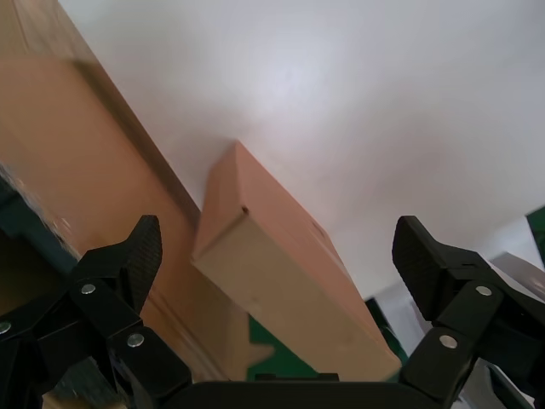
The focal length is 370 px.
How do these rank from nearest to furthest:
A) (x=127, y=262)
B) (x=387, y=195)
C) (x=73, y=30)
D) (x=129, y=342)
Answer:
(x=129, y=342)
(x=127, y=262)
(x=73, y=30)
(x=387, y=195)

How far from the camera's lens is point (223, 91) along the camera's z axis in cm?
39.6

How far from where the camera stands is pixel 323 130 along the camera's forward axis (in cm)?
43.2

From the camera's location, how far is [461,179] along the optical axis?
1.606ft

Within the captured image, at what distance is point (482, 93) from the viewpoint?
44.4 cm

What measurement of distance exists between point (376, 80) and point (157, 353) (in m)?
0.403

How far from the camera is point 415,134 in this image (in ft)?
1.485

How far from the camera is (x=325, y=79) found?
0.408 m

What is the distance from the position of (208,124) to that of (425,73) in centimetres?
25.0

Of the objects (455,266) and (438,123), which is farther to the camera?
(438,123)

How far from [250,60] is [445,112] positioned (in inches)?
9.38

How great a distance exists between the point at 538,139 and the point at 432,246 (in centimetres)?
45.7

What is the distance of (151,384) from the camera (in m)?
0.072

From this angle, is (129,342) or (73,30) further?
(73,30)

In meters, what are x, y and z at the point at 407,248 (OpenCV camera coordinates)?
(0.053, 0.017, 0.149)

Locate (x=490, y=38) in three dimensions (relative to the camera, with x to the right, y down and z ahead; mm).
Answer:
(240, -182, 418)

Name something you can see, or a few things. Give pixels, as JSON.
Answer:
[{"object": "box", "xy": [277, 272]}]

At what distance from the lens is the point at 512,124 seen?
467 mm
